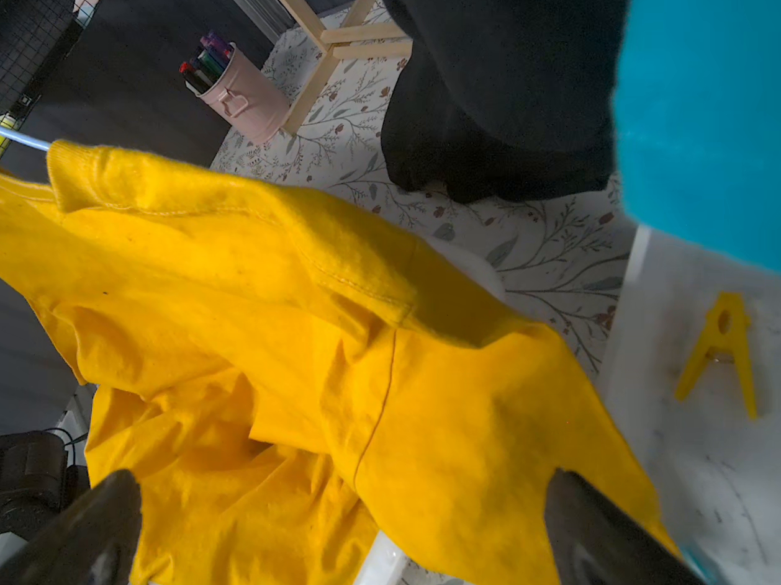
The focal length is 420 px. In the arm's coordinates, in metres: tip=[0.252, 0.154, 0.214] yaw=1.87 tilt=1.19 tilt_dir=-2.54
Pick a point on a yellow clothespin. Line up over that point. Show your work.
Yellow clothespin: at (724, 333)
Where the gripper would land: (571, 544)
Gap right in the picture ≈ 0.100 m
Gap up in the picture ≈ 0.082 m
Picture right, in the arm's axes = (cos(yaw), sin(yaw)) = (cos(1.87), sin(1.87)) = (-0.295, 0.956)
Picture up, in the arm's axes = (-sin(yaw), cos(yaw)) = (-0.956, -0.295)
Move = gap right · picture right + gap up · picture up = 0.100 · (-0.295, 0.956) + 0.082 · (-0.956, -0.295) = (-0.108, 0.071) m
Target = tip + move = (0.252, 0.154) + (-0.108, 0.071) = (0.144, 0.225) m
Length of the move = √((-0.108)² + 0.071²) = 0.129 m
Already lined up (within 0.02 m)? 0.129 ≥ 0.02, so no
